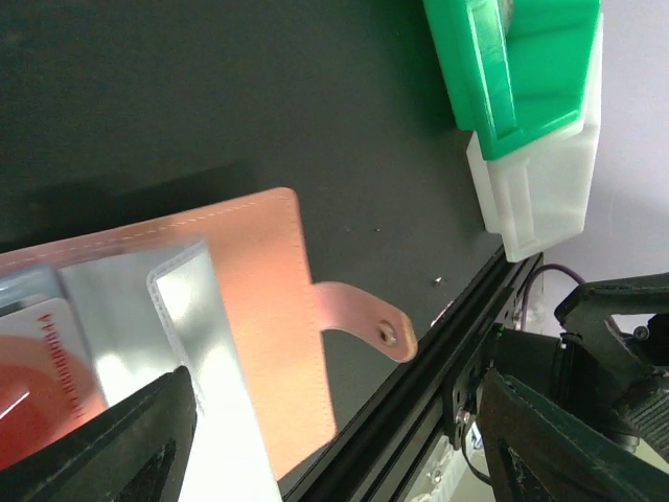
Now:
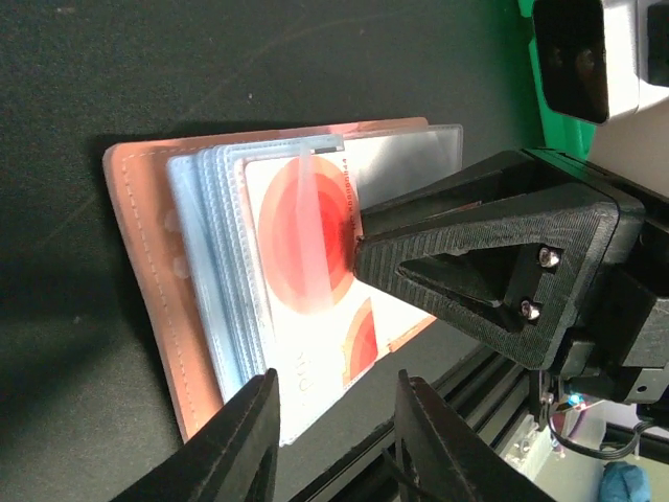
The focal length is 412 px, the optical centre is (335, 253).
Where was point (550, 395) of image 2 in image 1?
[465, 414]
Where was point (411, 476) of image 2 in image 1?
on the gripper
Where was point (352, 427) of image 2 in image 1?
out of view
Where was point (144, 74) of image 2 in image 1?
out of view
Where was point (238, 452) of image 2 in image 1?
on the gripper
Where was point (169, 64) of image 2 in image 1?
out of view
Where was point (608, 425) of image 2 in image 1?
hidden
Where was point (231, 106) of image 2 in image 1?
out of view
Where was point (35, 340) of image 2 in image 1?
out of view
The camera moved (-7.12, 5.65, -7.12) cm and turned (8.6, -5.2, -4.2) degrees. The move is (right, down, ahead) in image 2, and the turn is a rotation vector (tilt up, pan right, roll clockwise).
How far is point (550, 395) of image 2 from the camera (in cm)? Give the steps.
Same point in image 1: (465, 414)
Lens distortion: small
Corrected for the turn = (465, 414) rotated by (-8.6, 5.2, 4.2) degrees = (503, 509)
Parallax in y = 509 - 395 = 114 px
Pixels from centre = 509 - 253 = 256 px
Depth = (focal length * move down - pixels from centre * move ahead) / parallax = (412 * 5.65 - 256 * (-7.12)) / 114 = (2327.8 - (-1822.72)) / 114 = 4150.52 / 114 = 36.4 cm
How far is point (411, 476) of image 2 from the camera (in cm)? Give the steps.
Same point in image 1: it moves with the camera, so can't triangulate
Depth by eye ~ 7.9 cm
